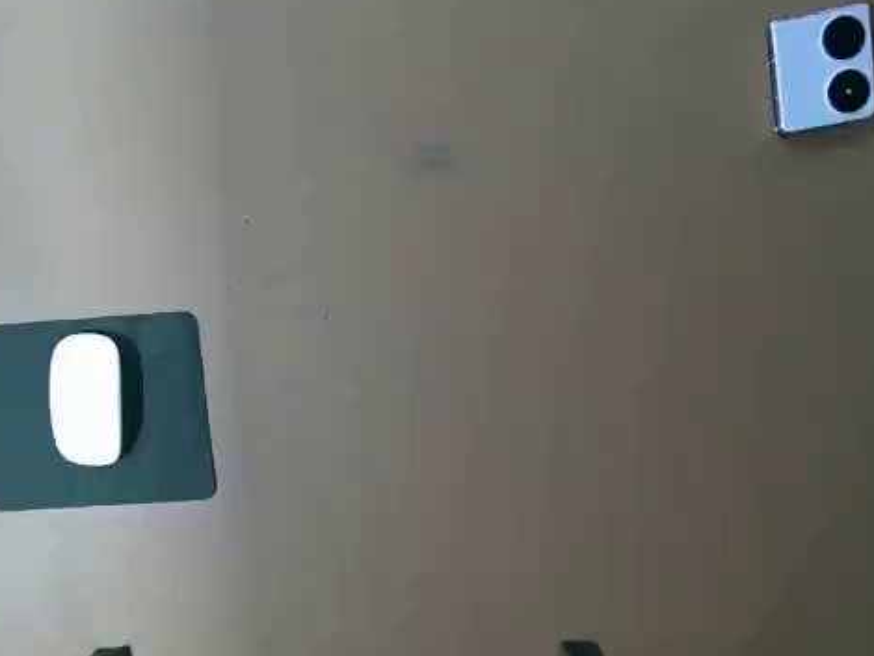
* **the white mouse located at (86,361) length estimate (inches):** 4.4
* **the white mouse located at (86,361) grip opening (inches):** 2.4
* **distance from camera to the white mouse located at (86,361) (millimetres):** 593
